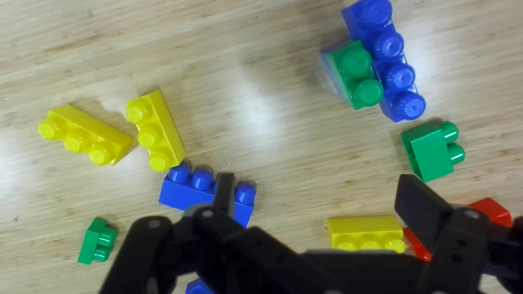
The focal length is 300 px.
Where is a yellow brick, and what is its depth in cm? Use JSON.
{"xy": [148, 114], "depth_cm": 35.1}
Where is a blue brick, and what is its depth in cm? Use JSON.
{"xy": [367, 15], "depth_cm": 27.5}
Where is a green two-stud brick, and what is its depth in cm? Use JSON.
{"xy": [347, 60], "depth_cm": 27.6}
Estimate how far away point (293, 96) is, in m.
0.39
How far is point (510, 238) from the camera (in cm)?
11.0
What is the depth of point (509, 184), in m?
0.42
